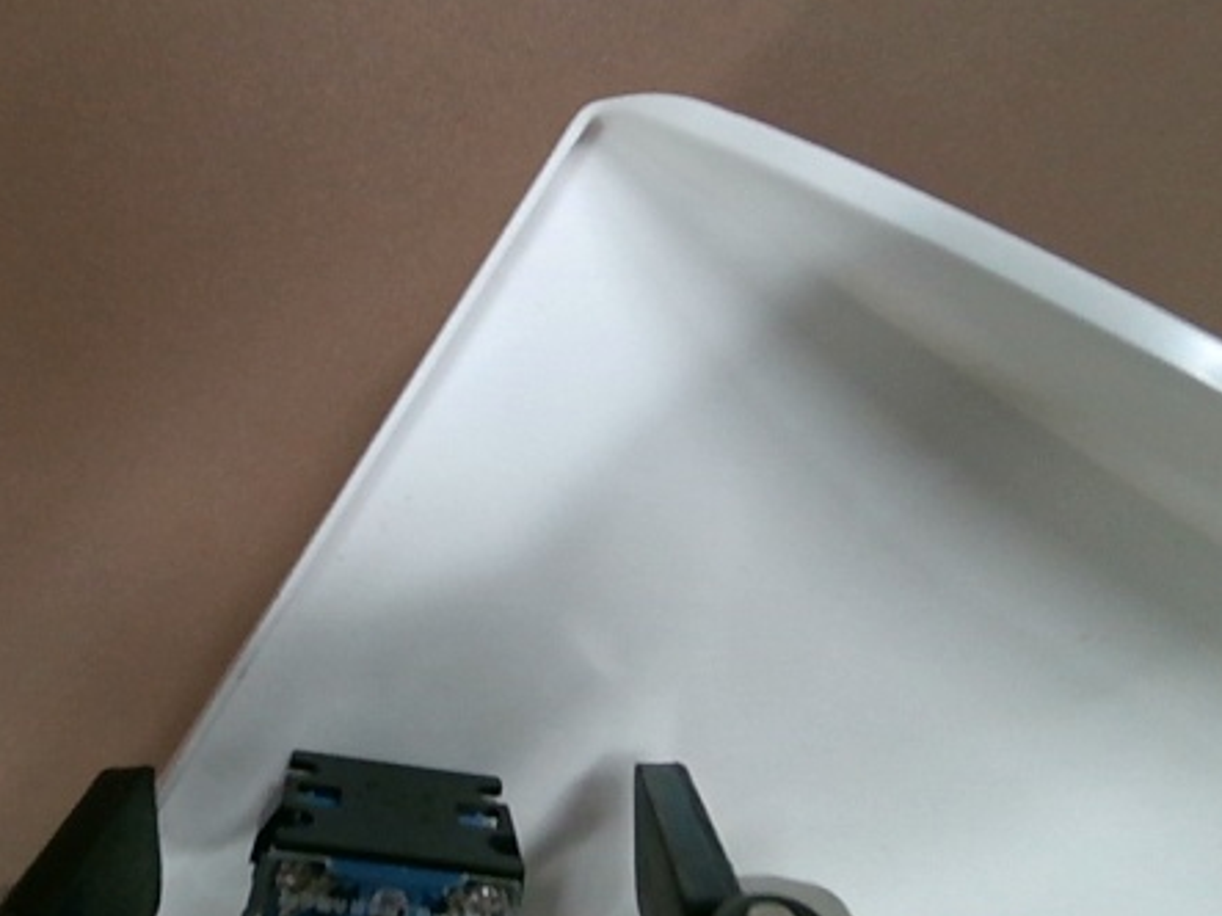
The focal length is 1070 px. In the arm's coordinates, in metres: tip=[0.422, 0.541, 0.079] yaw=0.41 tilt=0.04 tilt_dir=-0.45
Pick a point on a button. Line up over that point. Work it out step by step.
Button: at (382, 909)
Spot straight below the gripper: (394, 804)
Offset right in the image ≈ -0.001 m
Offset up in the image ≈ 0.000 m
Image right, in the arm's axes = (cos(yaw), sin(yaw)) = (cos(0.41), sin(0.41)) = (0.917, 0.399)
Image up, in the arm's axes = (-sin(yaw), cos(yaw)) = (-0.399, 0.917)
Move = offset right · image right + offset up · image up = -0.001 · (0.917, 0.399) + 0.000 · (-0.399, 0.917) = (-0.001, 0.000) m
Target = tip + move = (0.422, 0.541) + (-0.001, 0.000) = (0.421, 0.541) m
Distance to move = √((-0.001)² + 0.000²) = 0.001 m
Already lined up (within 0.02 m)? 0.001 < 0.02, so yes
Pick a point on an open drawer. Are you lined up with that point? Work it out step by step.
Open drawer: at (900, 578)
Spot straight below the gripper: (394, 804)
Offset right in the image ≈ 0.078 m
Offset up in the image ≈ 0.032 m
Image right, in the arm's axes = (cos(yaw), sin(yaw)) = (cos(0.41), sin(0.41)) = (0.917, 0.399)
Image up, in the arm's axes = (-sin(yaw), cos(yaw)) = (-0.399, 0.917)
Move = offset right · image right + offset up · image up = 0.078 · (0.917, 0.399) + 0.032 · (-0.399, 0.917) = (0.059, 0.060) m
Target = tip + move = (0.422, 0.541) + (0.059, 0.060) = (0.481, 0.601) m
Distance to move = √(0.059² + 0.060²) = 0.084 m
Lined up (within 0.02 m)? 0.084 ≥ 0.02, so no
